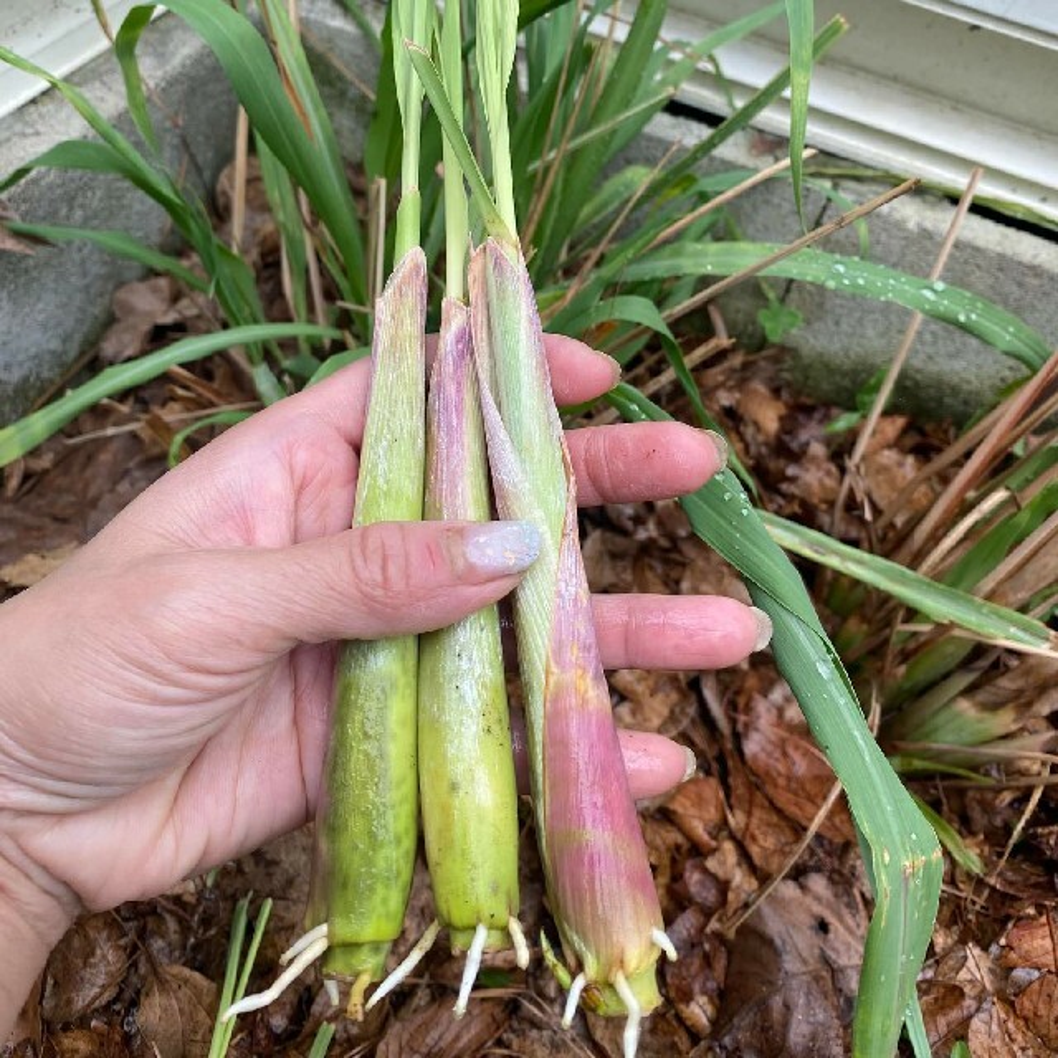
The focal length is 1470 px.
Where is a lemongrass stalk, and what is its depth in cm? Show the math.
Pixel: (562, 663)
Edge pixels: (490, 240), (629, 1047)
Span in the image = sqrt((629 - 490)^2 + (1047 - 240)^2) = 819 px
True span: about 18.0 cm
Depth = focal length * true span / span in the image = 1470 * 18.0 / 819 = 32.3 cm
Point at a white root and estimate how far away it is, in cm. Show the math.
Pixel: (280, 981)
Edge pixels: (222, 1020), (326, 943)
Span in the image = sqrt((326 - 222)^2 + (1020 - 943)^2) = 129 px
True span: about 2.7 cm
Depth = focal length * true span / span in the image = 1470 * 2.7 / 129 = 30.8 cm
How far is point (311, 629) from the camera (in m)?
0.316
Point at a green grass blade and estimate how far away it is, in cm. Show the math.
Pixel: (858, 286)
Edge pixels: (633, 263), (1043, 339)
Span in the image = sqrt((1043 - 633)^2 + (339 - 263)^2) = 417 px
True span: about 11.5 cm
Depth = focal length * true span / span in the image = 1470 * 11.5 / 417 = 40.5 cm
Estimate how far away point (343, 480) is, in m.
0.369
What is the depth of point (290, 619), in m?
0.313
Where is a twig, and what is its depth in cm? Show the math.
Pixel: (903, 354)
Edge pixels: (830, 529), (979, 166)
Span in the image = sqrt((979 - 830)^2 + (529 - 166)^2) = 392 px
True span: about 11.6 cm
Depth = focal length * true span / span in the image = 1470 * 11.6 / 392 = 43.5 cm
